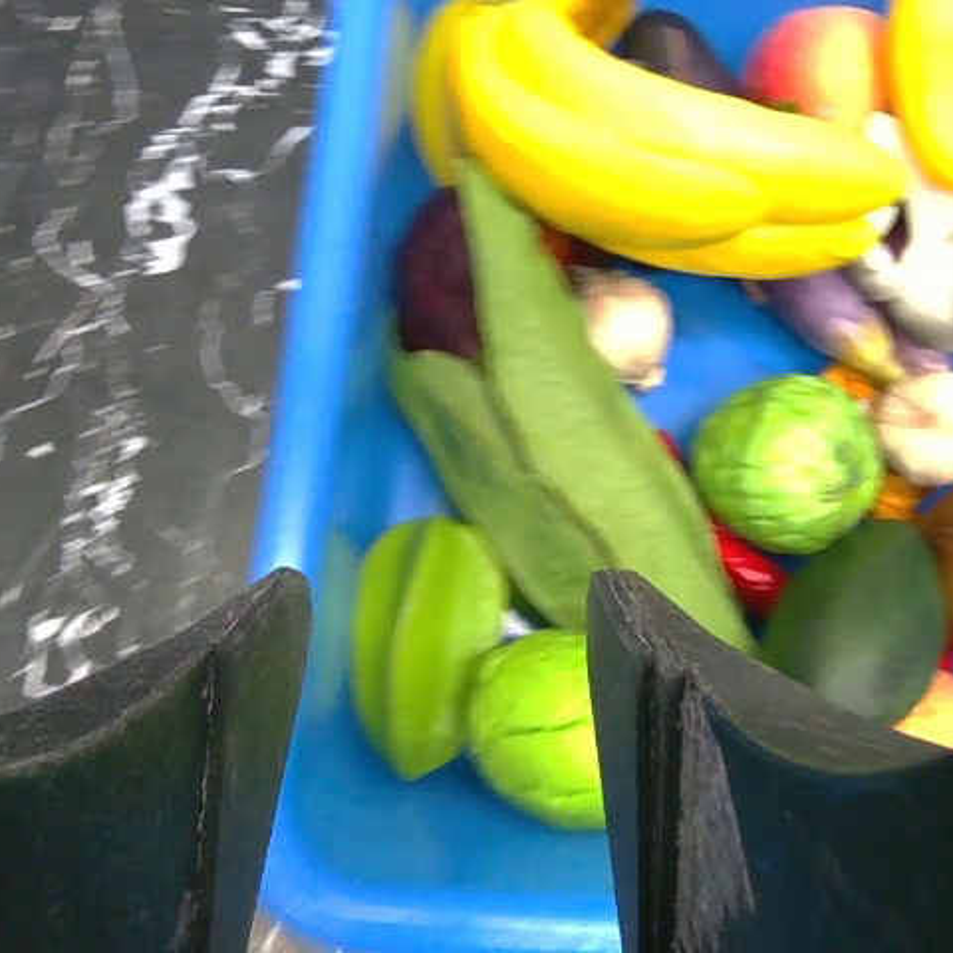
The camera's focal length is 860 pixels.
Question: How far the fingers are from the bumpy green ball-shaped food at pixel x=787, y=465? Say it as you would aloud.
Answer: Twenty-one centimetres.

